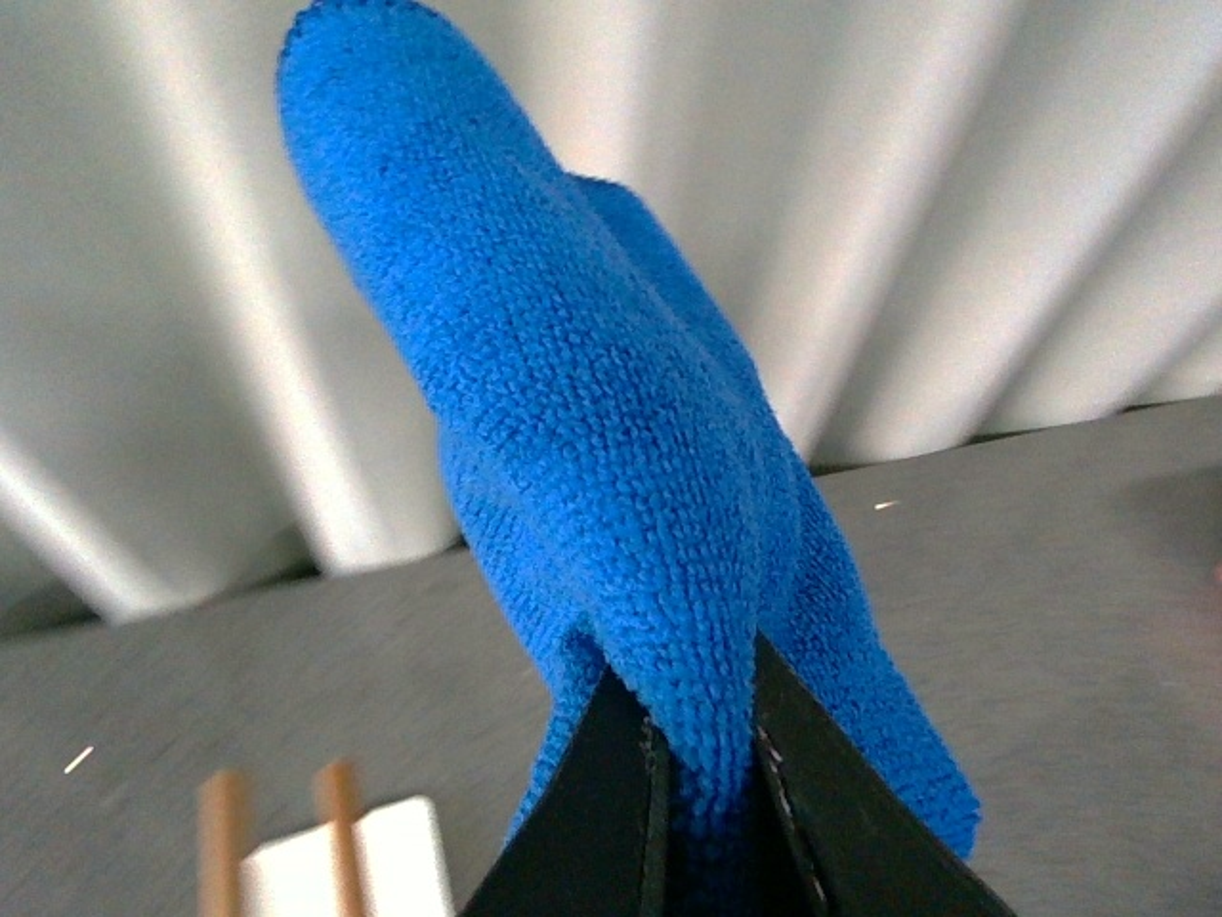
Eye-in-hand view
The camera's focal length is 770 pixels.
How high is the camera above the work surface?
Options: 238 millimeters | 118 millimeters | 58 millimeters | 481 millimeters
481 millimeters
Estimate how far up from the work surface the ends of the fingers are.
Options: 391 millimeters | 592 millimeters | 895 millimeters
391 millimeters
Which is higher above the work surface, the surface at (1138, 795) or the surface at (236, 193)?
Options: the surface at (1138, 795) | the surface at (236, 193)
the surface at (236, 193)
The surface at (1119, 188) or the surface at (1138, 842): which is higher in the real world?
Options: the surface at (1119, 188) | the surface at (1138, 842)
the surface at (1119, 188)
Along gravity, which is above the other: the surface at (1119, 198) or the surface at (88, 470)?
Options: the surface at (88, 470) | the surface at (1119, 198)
the surface at (1119, 198)
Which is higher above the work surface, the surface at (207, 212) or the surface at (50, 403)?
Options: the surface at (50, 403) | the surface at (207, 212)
the surface at (207, 212)
